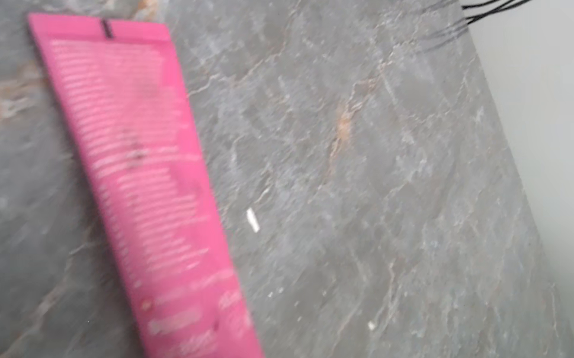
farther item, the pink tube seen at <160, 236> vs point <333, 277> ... point <333, 277>
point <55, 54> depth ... 10 centimeters
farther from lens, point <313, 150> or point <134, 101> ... point <313, 150>
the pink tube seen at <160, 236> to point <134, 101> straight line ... 4 centimeters
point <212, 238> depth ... 11 centimeters
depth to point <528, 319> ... 34 centimeters
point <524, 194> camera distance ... 42 centimeters
